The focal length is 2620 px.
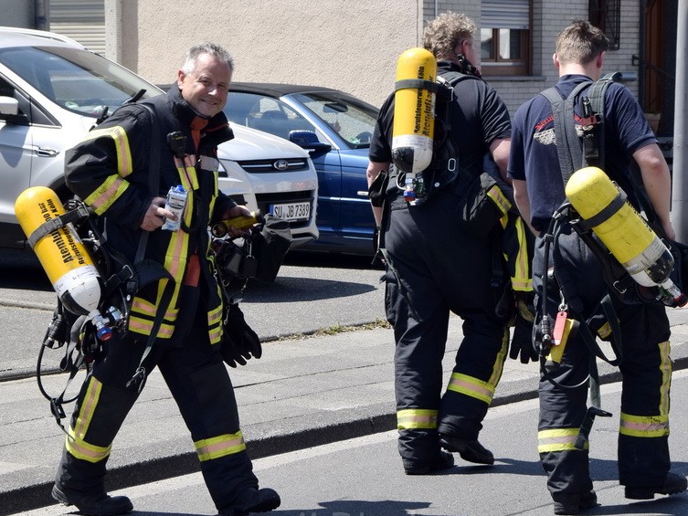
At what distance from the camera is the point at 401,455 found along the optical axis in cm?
1158

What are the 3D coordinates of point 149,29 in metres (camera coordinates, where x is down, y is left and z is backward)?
(-3.26, 2.78, -37.48)

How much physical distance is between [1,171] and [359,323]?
3.20 meters

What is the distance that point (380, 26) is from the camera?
110ft

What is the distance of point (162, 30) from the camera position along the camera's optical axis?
37.3 m

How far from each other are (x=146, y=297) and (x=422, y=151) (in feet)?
5.59

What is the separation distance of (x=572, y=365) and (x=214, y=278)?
1.44 metres

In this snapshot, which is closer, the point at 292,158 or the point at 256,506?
the point at 256,506

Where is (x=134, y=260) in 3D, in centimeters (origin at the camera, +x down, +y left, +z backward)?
(1, 78, -983)

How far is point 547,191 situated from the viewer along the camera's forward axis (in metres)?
10.5

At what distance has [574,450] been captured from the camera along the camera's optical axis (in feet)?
33.6

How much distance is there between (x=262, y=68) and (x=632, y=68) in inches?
242

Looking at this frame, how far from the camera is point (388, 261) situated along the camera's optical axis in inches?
462

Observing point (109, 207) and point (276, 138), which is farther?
point (276, 138)

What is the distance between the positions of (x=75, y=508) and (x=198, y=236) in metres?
1.33

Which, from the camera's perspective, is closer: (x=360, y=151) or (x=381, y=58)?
(x=360, y=151)

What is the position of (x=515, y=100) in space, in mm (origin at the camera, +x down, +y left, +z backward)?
(-2078, -2271, -34621)

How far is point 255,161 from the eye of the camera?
67.1 ft

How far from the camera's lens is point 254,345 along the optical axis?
34.5 ft

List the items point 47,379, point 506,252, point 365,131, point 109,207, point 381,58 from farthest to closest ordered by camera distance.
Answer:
1. point 381,58
2. point 365,131
3. point 47,379
4. point 506,252
5. point 109,207

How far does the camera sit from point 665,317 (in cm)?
1050

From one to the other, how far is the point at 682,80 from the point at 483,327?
10521mm

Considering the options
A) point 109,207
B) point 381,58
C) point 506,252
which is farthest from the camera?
point 381,58
